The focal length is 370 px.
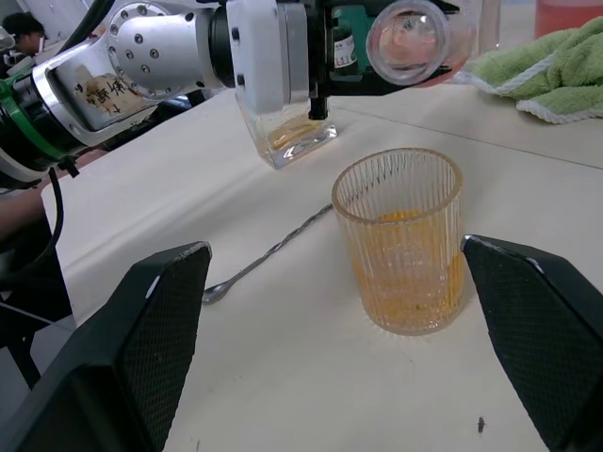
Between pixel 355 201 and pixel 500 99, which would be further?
pixel 500 99

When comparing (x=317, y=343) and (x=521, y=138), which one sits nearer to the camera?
(x=317, y=343)

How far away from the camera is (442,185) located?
0.666ft

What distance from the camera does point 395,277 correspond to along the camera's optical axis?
0.198 metres

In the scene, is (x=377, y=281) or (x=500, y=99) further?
(x=500, y=99)

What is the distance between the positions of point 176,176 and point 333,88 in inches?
12.66

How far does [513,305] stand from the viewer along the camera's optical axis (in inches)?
3.13

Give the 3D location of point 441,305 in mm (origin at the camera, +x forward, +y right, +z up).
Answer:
(210, 82, -48)

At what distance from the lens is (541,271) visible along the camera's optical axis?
0.071 meters

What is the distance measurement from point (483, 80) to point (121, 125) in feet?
1.202

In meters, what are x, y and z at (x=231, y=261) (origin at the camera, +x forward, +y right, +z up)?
(0.320, -0.058, -0.033)

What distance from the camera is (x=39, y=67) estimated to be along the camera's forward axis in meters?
0.231

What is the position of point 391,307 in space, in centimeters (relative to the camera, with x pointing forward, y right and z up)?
(21.7, 5.4, -5.0)

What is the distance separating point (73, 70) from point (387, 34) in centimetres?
19.3

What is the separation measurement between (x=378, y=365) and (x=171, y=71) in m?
0.216

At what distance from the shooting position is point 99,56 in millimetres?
229

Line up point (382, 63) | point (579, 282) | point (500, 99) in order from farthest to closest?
point (500, 99), point (382, 63), point (579, 282)

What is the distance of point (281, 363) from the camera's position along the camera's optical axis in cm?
23.1

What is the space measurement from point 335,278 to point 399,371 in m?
0.085

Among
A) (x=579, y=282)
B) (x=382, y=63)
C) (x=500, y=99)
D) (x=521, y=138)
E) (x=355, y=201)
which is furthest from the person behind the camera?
(x=500, y=99)

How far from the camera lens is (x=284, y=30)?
182 mm

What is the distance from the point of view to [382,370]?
0.210m

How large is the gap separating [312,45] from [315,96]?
0.029m
